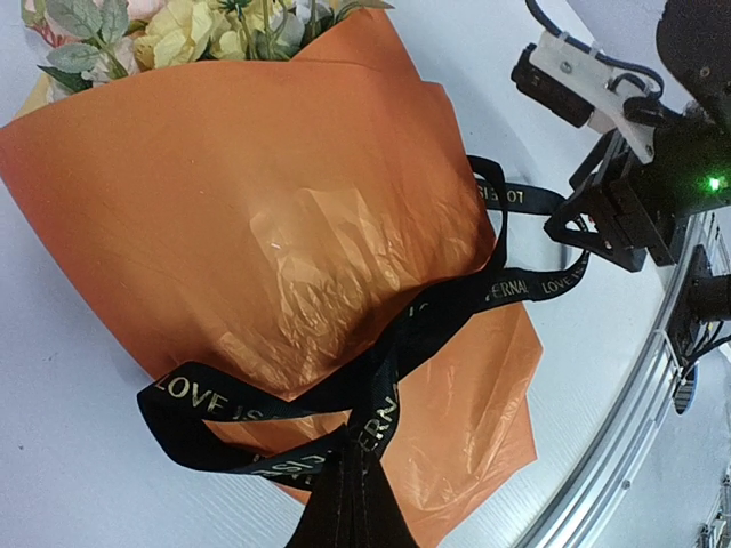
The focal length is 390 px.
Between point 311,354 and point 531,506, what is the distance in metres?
0.264

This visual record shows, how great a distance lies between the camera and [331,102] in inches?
7.49

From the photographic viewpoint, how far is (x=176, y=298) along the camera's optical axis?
0.162 m

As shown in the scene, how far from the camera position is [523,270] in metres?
0.278

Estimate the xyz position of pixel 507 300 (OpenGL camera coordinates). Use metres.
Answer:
(0.100, -0.022, -0.244)

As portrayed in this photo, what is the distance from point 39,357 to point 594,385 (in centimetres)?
44.8

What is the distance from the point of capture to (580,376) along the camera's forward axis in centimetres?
31.3

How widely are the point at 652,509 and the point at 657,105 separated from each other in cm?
49.8

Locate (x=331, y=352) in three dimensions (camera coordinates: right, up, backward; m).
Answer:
(-0.012, -0.042, -0.188)

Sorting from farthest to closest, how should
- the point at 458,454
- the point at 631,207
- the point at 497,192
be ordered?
the point at 497,192 → the point at 458,454 → the point at 631,207

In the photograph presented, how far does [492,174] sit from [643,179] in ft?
0.391

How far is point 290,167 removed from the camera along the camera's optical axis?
0.176 meters

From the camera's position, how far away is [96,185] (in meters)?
0.146

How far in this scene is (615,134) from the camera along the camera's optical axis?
200mm

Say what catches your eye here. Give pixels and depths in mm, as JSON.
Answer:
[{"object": "black ribbon", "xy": [273, 402], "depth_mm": 163}, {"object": "pale yellow flowers", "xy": [194, 29], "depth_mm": 170}]

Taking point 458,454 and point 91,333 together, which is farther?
point 458,454

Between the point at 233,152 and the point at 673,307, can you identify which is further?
the point at 673,307

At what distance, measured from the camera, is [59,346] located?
176mm
